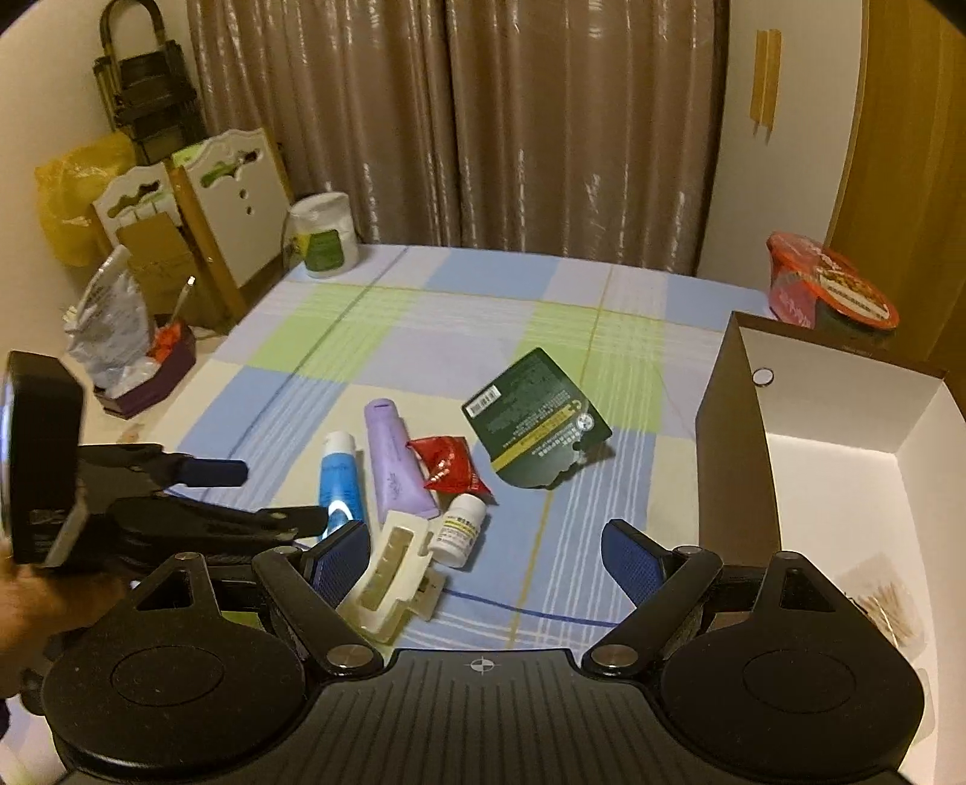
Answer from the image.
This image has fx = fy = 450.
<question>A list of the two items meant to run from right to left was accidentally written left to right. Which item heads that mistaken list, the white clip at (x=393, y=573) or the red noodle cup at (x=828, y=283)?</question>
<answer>the white clip</answer>
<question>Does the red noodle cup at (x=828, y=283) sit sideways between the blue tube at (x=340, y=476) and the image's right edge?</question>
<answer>yes</answer>
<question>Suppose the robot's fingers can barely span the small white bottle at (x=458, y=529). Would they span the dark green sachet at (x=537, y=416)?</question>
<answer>no</answer>
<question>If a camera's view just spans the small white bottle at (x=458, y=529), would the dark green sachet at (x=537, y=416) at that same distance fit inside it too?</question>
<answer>no</answer>
